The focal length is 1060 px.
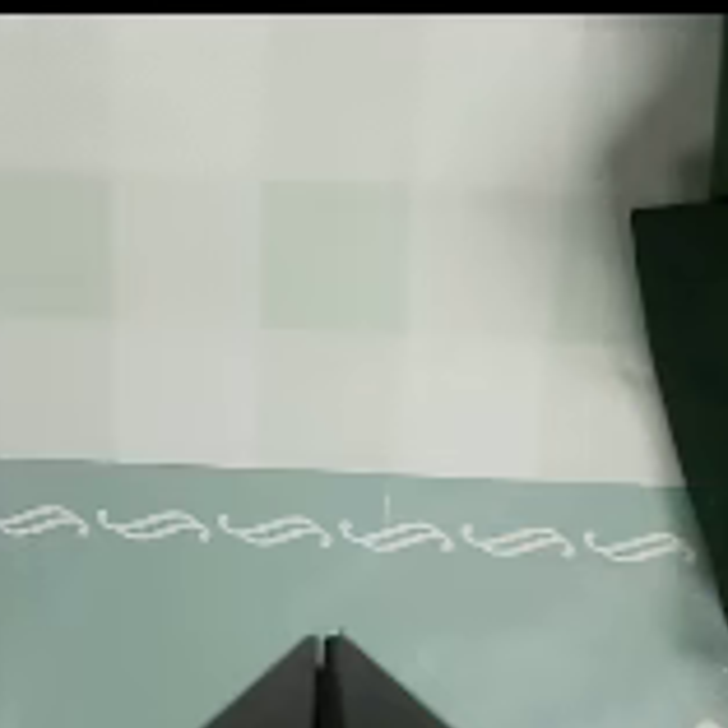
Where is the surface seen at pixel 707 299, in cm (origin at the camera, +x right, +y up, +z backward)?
(9.3, 1.7, -29.8)

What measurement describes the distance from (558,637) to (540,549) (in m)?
0.032

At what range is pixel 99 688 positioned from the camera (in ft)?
1.085

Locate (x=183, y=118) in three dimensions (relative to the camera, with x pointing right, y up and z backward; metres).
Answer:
(-0.049, 0.066, -0.293)

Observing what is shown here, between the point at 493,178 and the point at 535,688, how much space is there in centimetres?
16.2

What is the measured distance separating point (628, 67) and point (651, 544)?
0.460 ft

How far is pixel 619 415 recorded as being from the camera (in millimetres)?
319

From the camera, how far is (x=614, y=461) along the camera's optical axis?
12.71 inches

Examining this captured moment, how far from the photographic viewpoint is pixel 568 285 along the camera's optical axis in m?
0.310

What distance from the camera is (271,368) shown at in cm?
31.1

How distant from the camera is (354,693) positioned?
16.0 centimetres

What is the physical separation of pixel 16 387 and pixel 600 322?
0.562ft

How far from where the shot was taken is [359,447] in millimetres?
318

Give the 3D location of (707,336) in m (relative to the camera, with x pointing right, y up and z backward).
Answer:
(0.095, 0.007, -0.301)

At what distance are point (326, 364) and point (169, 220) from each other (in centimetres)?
6.1

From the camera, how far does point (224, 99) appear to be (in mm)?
293

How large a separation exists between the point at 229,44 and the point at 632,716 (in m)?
0.242

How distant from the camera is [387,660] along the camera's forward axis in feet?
1.097
